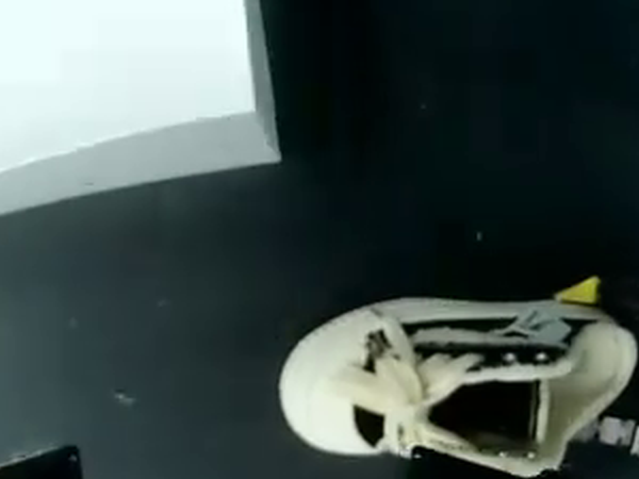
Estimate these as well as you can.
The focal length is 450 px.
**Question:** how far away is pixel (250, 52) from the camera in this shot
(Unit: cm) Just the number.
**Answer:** 16.9

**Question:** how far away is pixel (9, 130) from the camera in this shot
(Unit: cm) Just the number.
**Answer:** 30.2

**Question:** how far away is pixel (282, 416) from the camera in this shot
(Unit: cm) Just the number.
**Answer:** 31.6

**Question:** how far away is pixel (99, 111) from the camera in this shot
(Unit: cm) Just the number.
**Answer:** 30.4

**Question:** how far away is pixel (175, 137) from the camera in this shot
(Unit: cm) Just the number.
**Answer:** 18.6

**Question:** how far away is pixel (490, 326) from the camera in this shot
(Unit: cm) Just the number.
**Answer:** 28.0

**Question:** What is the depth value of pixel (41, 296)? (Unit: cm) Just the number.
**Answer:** 30.8

